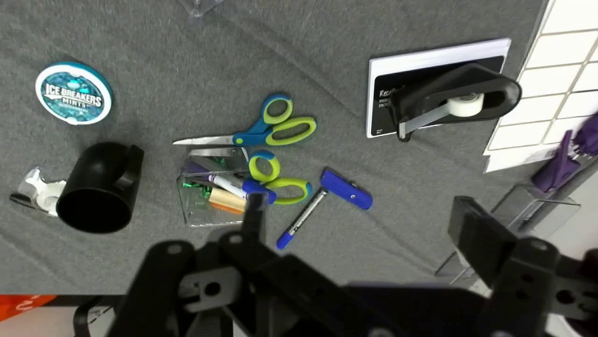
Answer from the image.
the black mug at <99, 165> length (centimeters): 12.3
the mint tin at <74, 94> distance from the blue cutter at <347, 189> (centimeters): 42.0
the blue cutter at <347, 189> vs the tape dispenser at <467, 75> farther: blue cutter
nearer the camera, the mint tin at <74, 94> or the marker at <306, 216>: mint tin
